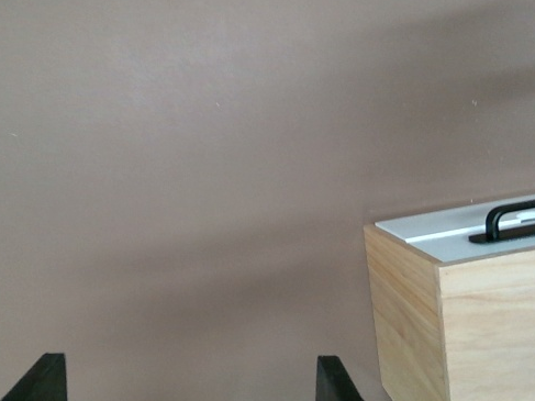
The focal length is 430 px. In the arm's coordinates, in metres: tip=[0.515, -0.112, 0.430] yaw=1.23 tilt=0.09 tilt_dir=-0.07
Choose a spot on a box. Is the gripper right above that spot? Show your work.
Box: at (471, 314)
Spot straight below the gripper: (204, 193)
Gap right in the picture ≈ 0.260 m
Gap up in the picture ≈ -0.093 m
Picture right, in the arm's axes = (cos(yaw), sin(yaw)) = (cos(1.23), sin(1.23)) = (0.334, 0.942)
Picture up, in the arm's axes = (-sin(yaw), cos(yaw)) = (-0.942, 0.334)
Move = gap right * picture right + gap up * picture up = 0.260 * (0.334, 0.942) + (-0.093) * (-0.942, 0.334) = (0.174, 0.214) m
Goal = tip + move = (0.515, -0.112) + (0.174, 0.214) = (0.689, 0.102) m
Distance to move = sqrt(0.174^2 + 0.214^2) = 0.276 m
Lined up (within 0.02 m)? 0.276 >= 0.02, so no
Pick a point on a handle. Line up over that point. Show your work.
Handle: at (491, 236)
Spot straight below the gripper: (204, 193)
Gap right in the picture ≈ 0.304 m
Gap up in the picture ≈ -0.028 m
Picture right, in the arm's axes = (cos(yaw), sin(yaw)) = (cos(1.23), sin(1.23)) = (0.334, 0.942)
Picture up, in the arm's axes = (-sin(yaw), cos(yaw)) = (-0.942, 0.334)
Move = gap right * picture right + gap up * picture up = 0.304 * (0.334, 0.942) + (-0.028) * (-0.942, 0.334) = (0.128, 0.277) m
Goal = tip + move = (0.515, -0.112) + (0.128, 0.277) = (0.643, 0.165) m
Distance to move = sqrt(0.128^2 + 0.277^2) = 0.305 m
Lined up before moving (within 0.02 m)? 0.305 >= 0.02, so no
